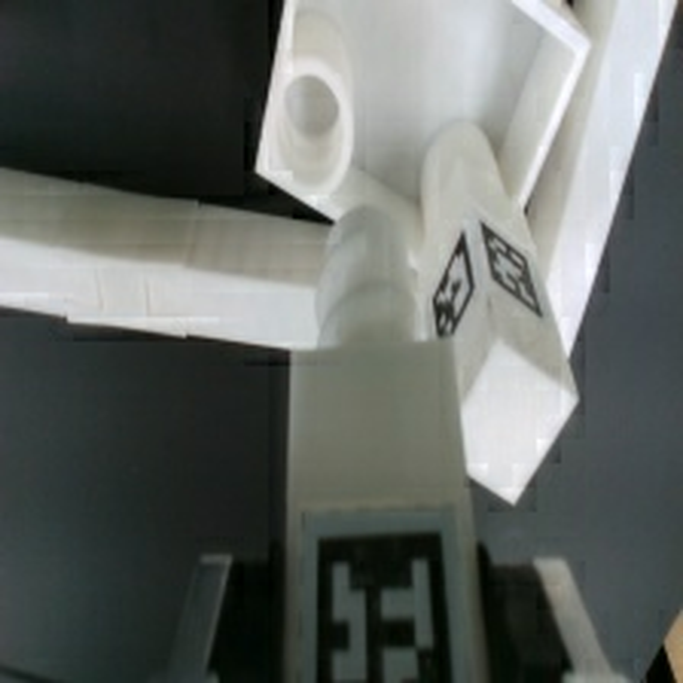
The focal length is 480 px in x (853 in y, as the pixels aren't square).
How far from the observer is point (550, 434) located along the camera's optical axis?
14.9cm

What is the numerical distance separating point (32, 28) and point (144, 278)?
71 millimetres

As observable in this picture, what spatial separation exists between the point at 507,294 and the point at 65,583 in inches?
12.07

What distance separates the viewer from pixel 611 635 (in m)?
0.35

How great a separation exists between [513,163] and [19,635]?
0.37 meters

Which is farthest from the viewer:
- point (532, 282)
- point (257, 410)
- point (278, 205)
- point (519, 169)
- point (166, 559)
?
point (166, 559)

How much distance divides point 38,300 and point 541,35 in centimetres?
21.6

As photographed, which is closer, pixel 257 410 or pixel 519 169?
pixel 519 169

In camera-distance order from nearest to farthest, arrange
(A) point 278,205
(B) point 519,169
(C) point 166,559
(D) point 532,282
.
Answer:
1. (D) point 532,282
2. (B) point 519,169
3. (A) point 278,205
4. (C) point 166,559

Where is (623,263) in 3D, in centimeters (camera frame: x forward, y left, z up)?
(23.6, -13.5, 2.0)

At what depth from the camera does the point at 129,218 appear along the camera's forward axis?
0.689 ft

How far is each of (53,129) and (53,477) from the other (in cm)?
13.1

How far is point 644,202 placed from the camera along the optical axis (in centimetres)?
22.4

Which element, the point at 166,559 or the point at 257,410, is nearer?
the point at 257,410

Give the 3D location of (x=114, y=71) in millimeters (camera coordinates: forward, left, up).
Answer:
(199, 96, 61)

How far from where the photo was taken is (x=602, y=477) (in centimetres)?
28.9

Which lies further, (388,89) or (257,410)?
(257,410)

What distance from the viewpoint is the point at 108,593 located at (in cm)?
32.5

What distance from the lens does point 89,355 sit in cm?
25.2

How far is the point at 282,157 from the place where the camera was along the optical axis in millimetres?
184

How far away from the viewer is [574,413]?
0.887 feet

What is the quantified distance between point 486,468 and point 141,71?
161 millimetres

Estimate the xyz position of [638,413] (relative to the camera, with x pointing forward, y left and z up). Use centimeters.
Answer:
(27.1, -16.4, -2.4)
